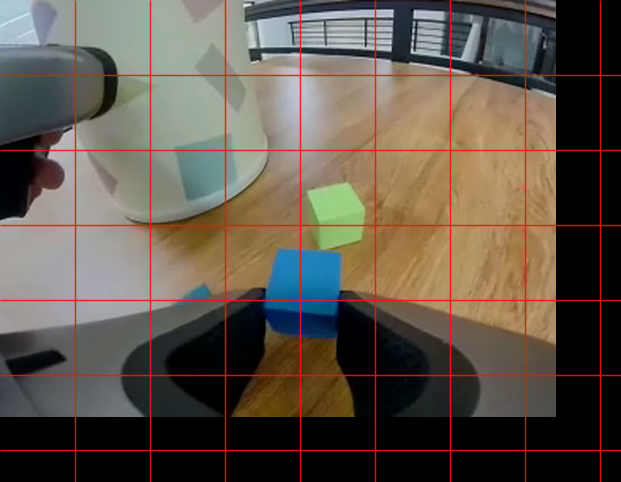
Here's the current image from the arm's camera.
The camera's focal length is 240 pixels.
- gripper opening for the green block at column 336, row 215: 3 cm
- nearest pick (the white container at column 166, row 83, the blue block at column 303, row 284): the blue block
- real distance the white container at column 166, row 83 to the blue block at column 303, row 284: 15 cm
